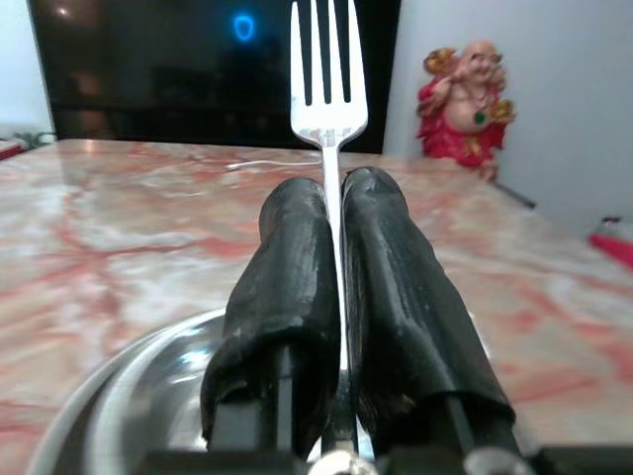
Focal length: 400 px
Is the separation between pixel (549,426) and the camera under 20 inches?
Yes.

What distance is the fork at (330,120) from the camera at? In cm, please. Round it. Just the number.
12

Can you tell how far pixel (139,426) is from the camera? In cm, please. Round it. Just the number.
17

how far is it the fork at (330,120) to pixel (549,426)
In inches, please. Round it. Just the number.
9

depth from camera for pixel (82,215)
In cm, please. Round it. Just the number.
48

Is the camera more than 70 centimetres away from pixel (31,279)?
No.

